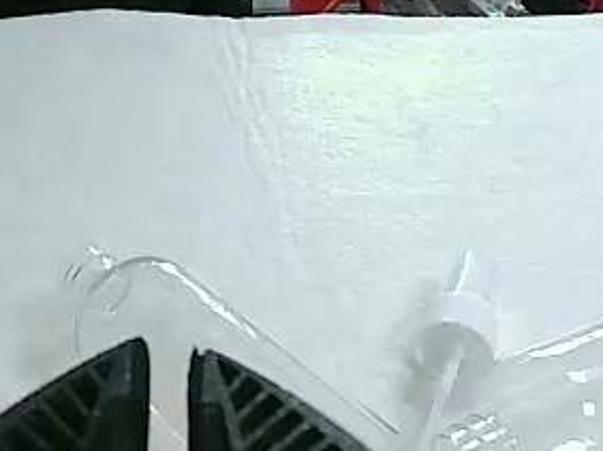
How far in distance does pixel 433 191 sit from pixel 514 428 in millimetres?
115

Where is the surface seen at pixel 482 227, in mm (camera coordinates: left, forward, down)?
(-65, 356, 1)

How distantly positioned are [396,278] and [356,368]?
4.6 centimetres

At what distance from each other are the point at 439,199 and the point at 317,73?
0.101 metres

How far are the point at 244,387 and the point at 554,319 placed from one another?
0.211 meters

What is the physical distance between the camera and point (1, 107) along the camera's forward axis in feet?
1.280

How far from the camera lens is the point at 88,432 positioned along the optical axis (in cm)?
11.6

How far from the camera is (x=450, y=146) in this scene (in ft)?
1.304

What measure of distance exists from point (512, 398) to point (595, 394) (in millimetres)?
26

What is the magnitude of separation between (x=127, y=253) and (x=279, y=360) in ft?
0.228

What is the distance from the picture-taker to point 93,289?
30.9 cm

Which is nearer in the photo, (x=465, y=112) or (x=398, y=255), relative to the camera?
(x=398, y=255)

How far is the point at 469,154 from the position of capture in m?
0.393

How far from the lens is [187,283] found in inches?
12.43

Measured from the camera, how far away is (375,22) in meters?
0.478

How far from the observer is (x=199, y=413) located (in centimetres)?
12.6

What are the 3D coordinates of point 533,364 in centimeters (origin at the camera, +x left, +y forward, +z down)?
(-7.1, 30.3, 4.2)

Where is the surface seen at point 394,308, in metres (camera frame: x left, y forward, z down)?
(-0.030, 0.317, 0.027)

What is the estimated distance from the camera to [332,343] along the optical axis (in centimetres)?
30.2

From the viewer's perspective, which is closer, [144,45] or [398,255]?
[398,255]
